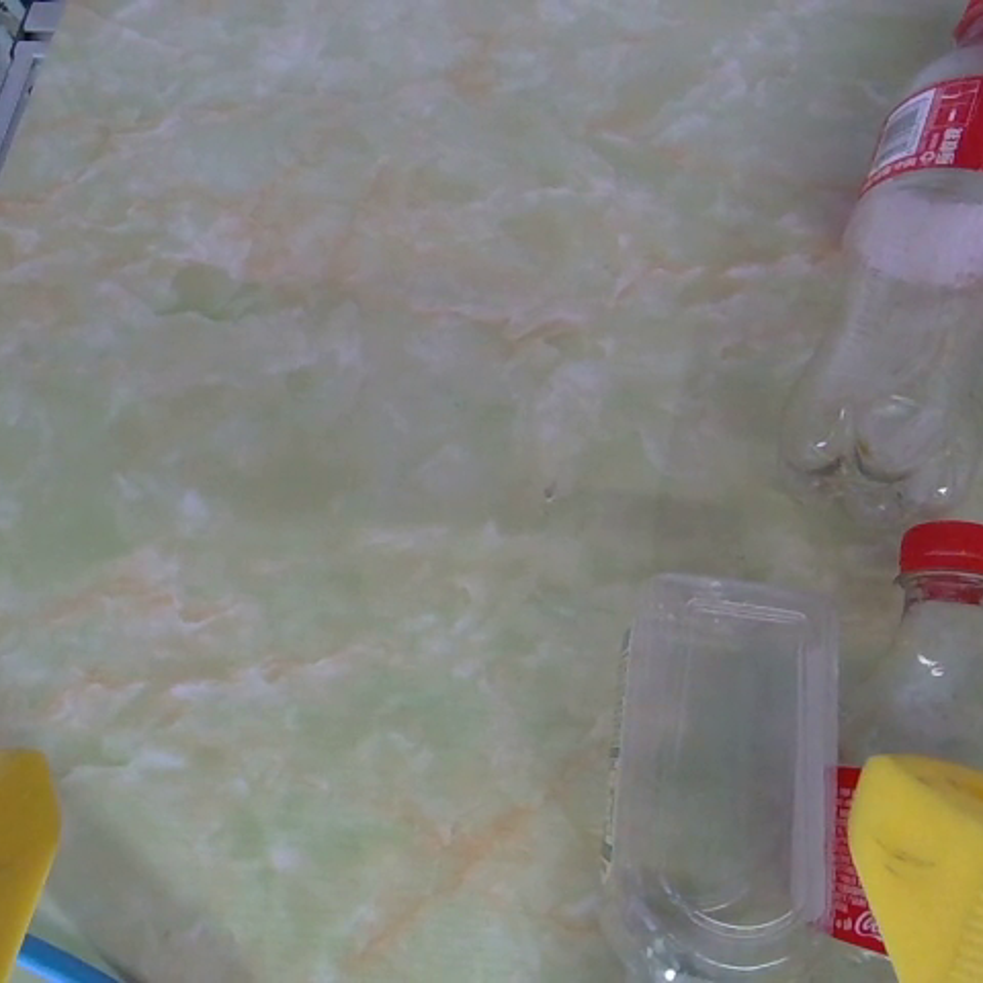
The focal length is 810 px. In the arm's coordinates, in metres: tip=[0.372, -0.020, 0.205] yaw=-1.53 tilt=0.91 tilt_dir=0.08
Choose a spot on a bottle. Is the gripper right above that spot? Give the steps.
Bottle: pixel (881, 435)
Where the gripper would land: (477, 799)
Offset right in the picture ≈ 0.129 m
Offset up in the picture ≈ 0.108 m
Picture right, in the arm's axes = (cos(yaw), sin(yaw)) = (cos(-1.53), sin(-1.53)) = (0.041, -0.999)
Picture up, in the arm's axes = (-sin(yaw), cos(yaw)) = (0.999, 0.041)
Move = offset right × picture right + offset up × picture up = 0.129 × (0.041, -0.999) + 0.108 × (0.999, 0.041) = (0.113, -0.124) m
Goal = tip + move = (0.372, -0.020) + (0.113, -0.124) = (0.485, -0.144) m
Length of the move = √(0.113² + (-0.124)²) = 0.168 m
Lined up (within 0.02 m)? 0.168 ≥ 0.02, so no
